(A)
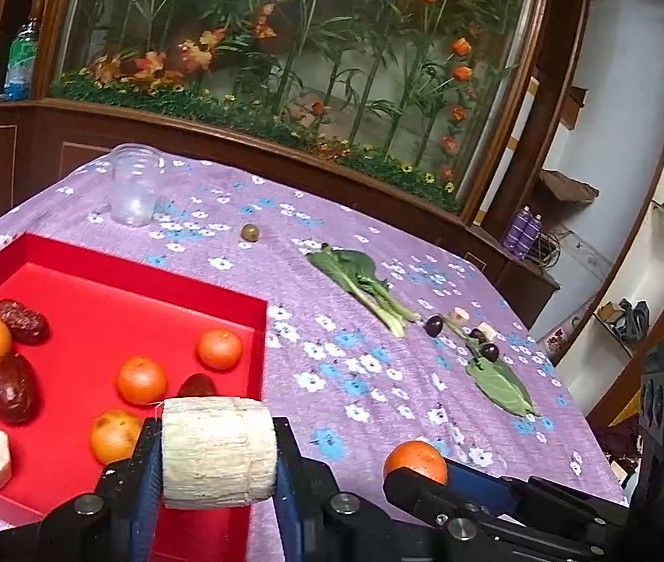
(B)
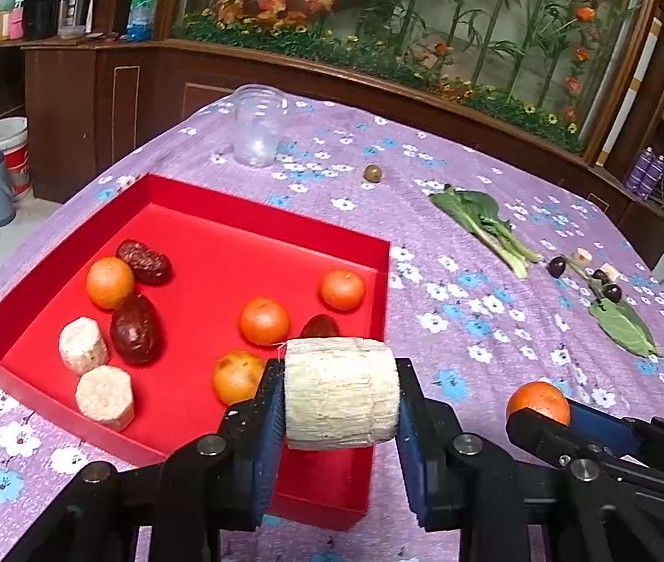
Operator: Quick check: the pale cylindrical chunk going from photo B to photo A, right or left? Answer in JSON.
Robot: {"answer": "left"}
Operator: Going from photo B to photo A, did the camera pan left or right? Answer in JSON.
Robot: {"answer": "right"}
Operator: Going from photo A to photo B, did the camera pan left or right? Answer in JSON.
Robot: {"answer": "left"}
